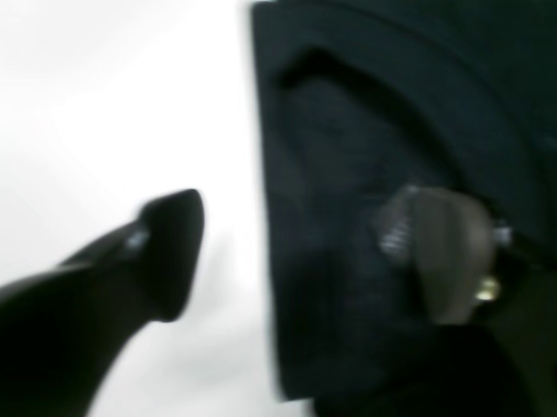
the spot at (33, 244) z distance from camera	0.234m
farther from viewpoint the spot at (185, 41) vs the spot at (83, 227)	the spot at (83, 227)
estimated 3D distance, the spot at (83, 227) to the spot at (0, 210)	0.084m
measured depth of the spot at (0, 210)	0.242m
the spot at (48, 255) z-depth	0.229m
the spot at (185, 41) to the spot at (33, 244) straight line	0.182m
